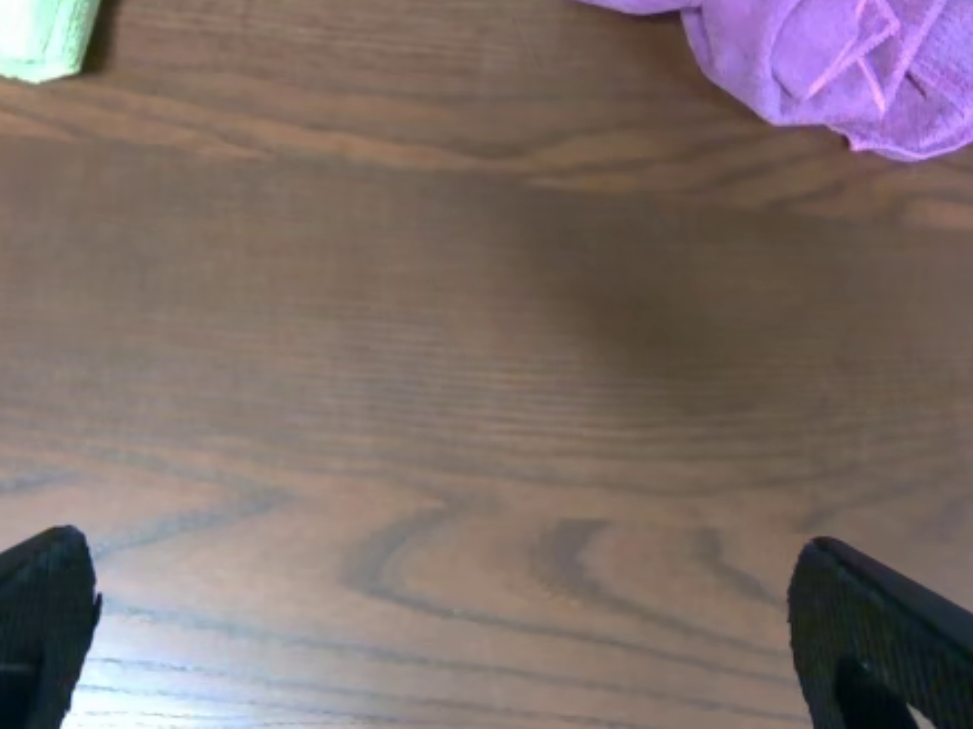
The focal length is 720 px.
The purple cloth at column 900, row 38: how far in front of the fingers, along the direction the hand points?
Something like 36.3 cm.
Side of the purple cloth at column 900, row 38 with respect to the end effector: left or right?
It's right for the purple cloth at column 900, row 38.
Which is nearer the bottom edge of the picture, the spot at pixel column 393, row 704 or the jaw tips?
The spot at pixel column 393, row 704 is nearer the bottom of the picture than the jaw tips.
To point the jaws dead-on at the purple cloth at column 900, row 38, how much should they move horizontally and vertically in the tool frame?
Move the gripper 26.0 cm right and 5.3 cm up.
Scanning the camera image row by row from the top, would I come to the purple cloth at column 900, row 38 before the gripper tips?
Yes.
